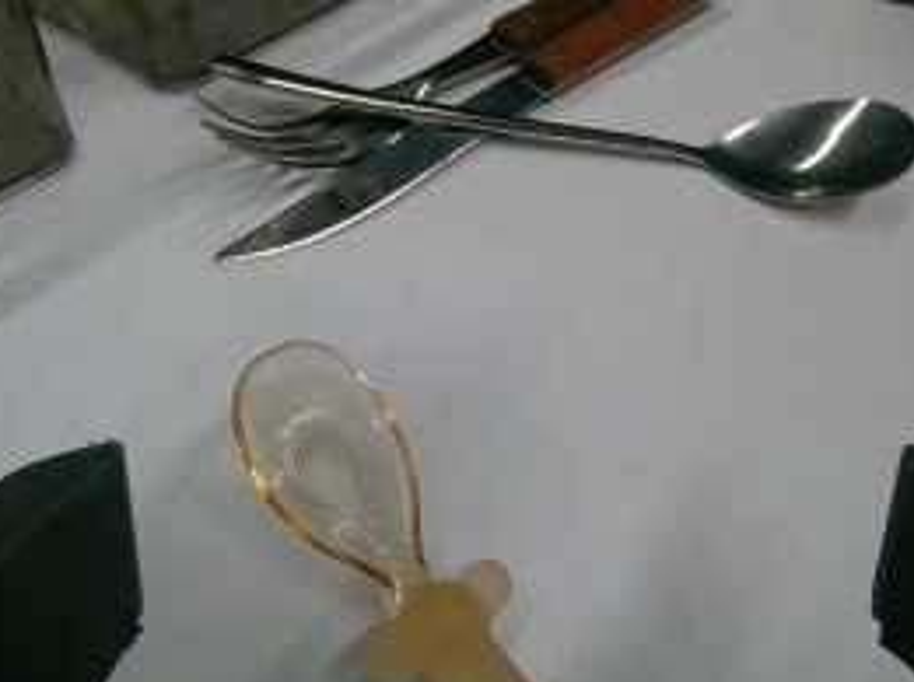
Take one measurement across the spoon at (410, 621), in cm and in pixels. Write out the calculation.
Physical span ≈ 2.8 cm
Opposite edges: (357, 653), (502, 568)
Span in the image = √((502 − 357)² + (653 − 568)²) = 168 px
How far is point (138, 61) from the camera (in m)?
0.21
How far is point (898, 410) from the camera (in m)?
0.16
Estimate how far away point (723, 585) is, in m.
0.14
